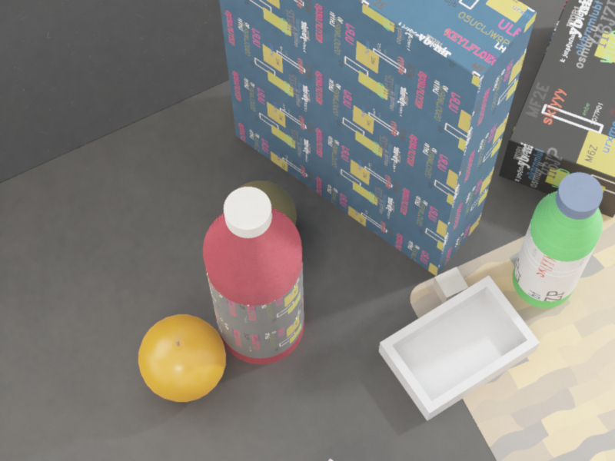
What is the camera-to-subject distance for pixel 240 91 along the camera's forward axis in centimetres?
98.7

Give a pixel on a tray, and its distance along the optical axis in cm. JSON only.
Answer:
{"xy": [458, 347], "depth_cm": 98.6}

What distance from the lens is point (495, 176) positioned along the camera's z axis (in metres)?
1.051

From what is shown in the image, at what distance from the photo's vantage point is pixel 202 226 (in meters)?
1.034

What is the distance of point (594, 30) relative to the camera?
103.2cm

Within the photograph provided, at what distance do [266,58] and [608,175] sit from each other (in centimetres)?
28.2

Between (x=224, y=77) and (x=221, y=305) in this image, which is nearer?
(x=221, y=305)

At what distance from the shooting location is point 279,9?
2.749ft

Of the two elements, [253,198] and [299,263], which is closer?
[253,198]

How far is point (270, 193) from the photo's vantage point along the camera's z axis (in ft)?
3.233

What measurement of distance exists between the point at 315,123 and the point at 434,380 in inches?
8.59

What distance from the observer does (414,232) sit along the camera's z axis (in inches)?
38.36

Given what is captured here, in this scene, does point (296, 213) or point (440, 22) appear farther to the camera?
point (296, 213)

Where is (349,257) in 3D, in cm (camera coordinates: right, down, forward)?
(3.4, 2.2, 102.2)

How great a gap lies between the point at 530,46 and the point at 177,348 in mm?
418

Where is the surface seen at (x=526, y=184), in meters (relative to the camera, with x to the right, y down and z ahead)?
(0.180, -0.038, 1.042)

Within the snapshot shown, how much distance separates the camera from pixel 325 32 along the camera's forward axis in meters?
0.820

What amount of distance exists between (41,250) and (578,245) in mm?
427
